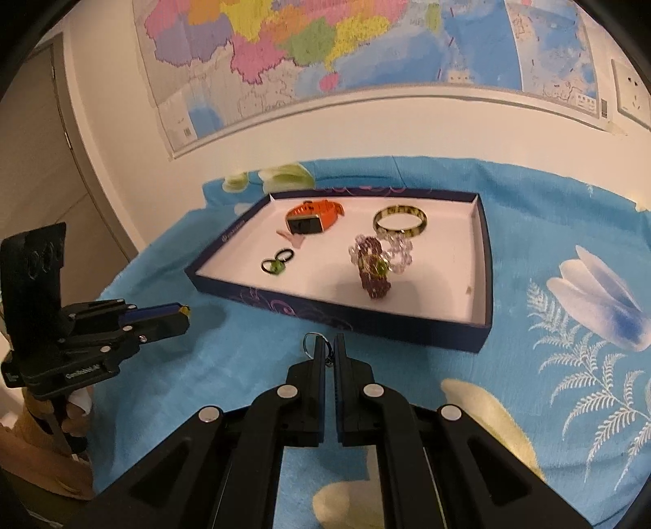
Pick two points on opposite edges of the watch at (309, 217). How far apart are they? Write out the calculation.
Real size ≈ 6.3 cm
Opposite edges: (285, 218), (338, 216)
Apparent size = √((338 - 285)² + (218 - 216)²) = 53 px
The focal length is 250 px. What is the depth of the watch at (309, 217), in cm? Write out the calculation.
Distance = focal length · real size / apparent size = 250 · 6.3 / 53 = 29.7 cm
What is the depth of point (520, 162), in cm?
24.1
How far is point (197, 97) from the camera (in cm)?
37.4
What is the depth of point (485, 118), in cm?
22.9
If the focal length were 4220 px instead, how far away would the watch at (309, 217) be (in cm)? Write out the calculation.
Distance = focal length · real size / apparent size = 4220 · 6.3 / 53 = 501.6 cm
